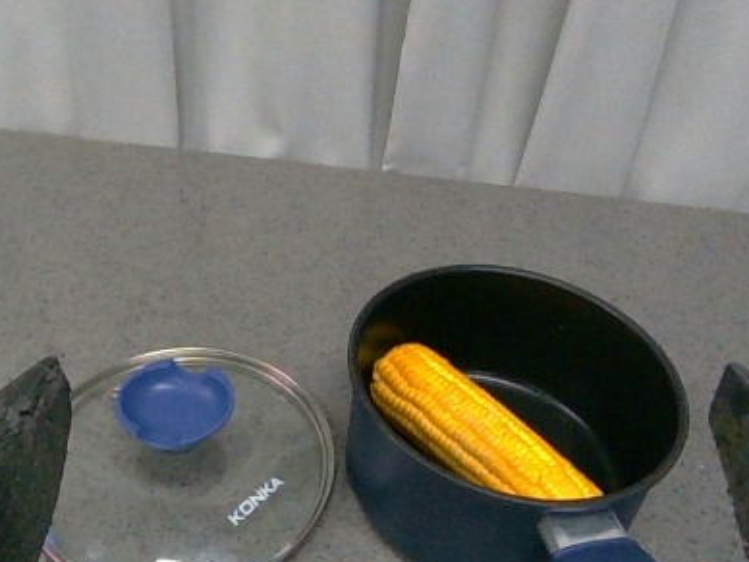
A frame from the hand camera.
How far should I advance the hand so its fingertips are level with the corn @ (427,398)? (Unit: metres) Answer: around 0.239 metres
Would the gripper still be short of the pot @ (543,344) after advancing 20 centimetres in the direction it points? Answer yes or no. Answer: yes
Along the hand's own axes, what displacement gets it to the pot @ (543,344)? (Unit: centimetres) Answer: 12.9 centimetres to the right; 21.7 centimetres down; 29.4 centimetres forward
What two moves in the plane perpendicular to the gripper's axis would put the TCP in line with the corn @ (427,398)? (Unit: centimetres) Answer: 5.1 centimetres to the right; 21.1 centimetres down
